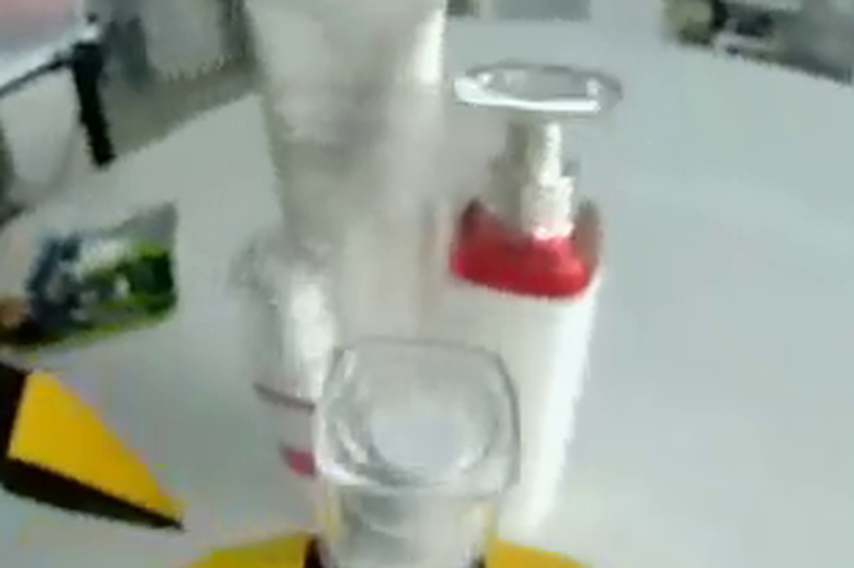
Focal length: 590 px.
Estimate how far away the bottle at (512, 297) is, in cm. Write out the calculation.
Physical size ≈ 3.9 cm
Edges: (443, 290), (597, 306)
Size in the image = sqrt((597 - 443)^2 + (306 - 290)^2) = 155 px
Depth = focal length * physical size / size in the image = 590 * 3.9 / 155 = 14.8 cm
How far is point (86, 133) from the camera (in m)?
0.735
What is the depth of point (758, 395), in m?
0.249
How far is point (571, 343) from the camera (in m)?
0.147
